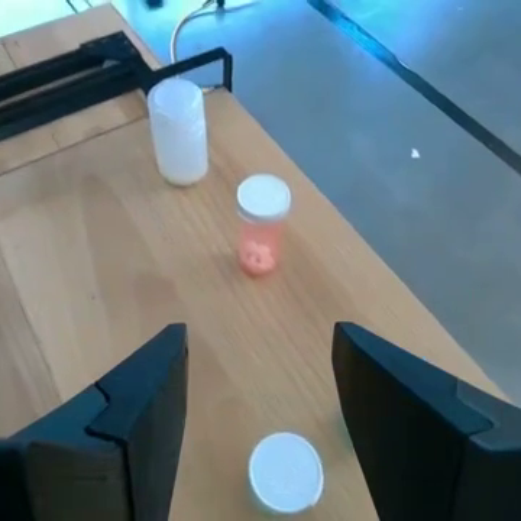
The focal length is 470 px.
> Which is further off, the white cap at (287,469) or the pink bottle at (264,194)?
The pink bottle lies farther out.
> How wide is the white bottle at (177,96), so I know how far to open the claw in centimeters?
About 3.3 centimetres across.
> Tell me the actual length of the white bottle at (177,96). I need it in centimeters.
I'd put the white bottle at (177,96) at 6.9 centimetres.
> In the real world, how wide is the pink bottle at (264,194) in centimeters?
It's about 2.1 centimetres across.
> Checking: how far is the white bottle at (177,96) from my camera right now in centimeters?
Close to 26.8 centimetres.
